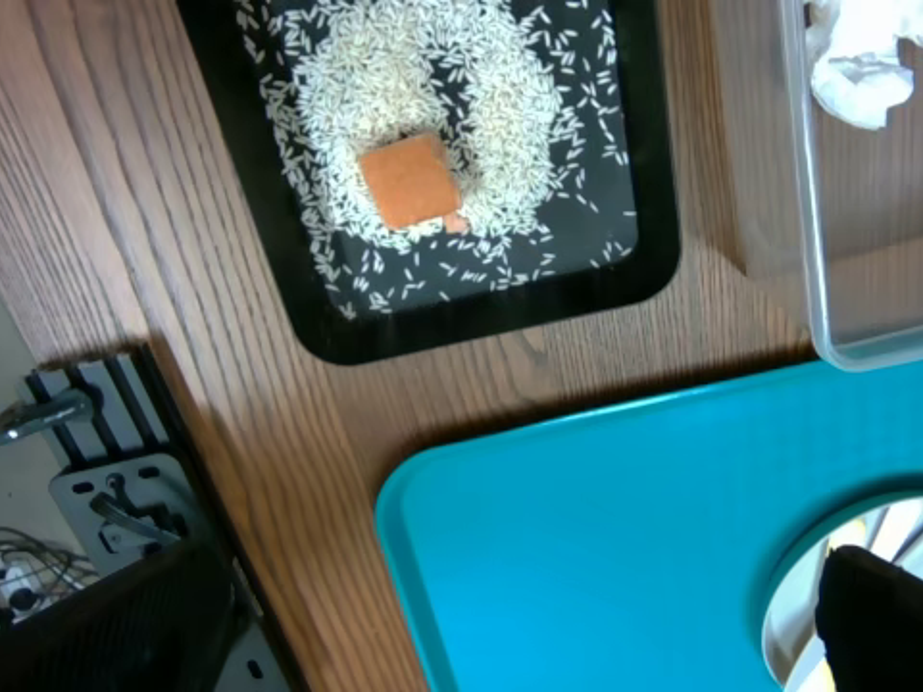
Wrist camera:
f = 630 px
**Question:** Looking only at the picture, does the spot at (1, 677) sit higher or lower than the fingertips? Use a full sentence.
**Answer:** In the picture, the spot at (1, 677) appears lower than the fingertips.

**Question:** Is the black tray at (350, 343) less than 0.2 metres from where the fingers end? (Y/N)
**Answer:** N

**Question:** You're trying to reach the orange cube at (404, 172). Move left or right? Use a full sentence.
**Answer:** Horizontally, the orange cube at (404, 172) is offset from the gripper to the left.

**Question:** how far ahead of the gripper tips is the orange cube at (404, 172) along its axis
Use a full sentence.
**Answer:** Along the tool axis, the orange cube at (404, 172) sits beyond the tool tip by 217 millimetres.

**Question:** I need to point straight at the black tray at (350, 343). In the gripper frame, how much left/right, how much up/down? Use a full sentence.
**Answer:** The in-plane displacement from the gripper axis to the black tray at (350, 343) amounts to 90 millimetres to the left and 68 millimetres down.

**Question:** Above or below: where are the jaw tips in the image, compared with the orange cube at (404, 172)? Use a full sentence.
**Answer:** The jaw tips appear below the orange cube at (404, 172) in the image.

